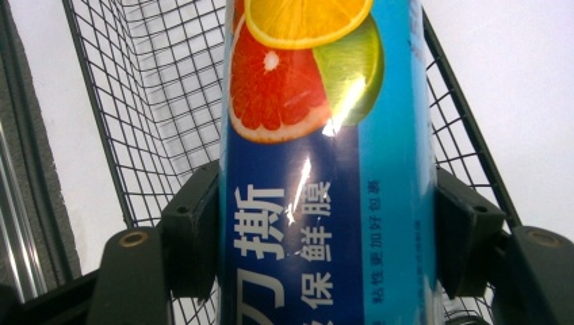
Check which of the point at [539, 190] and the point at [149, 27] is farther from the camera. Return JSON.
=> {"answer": "point at [149, 27]"}
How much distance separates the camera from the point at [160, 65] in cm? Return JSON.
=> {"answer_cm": 21.2}
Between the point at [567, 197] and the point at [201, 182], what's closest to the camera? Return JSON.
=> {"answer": "point at [201, 182]"}
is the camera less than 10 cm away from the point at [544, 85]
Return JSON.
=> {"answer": false}
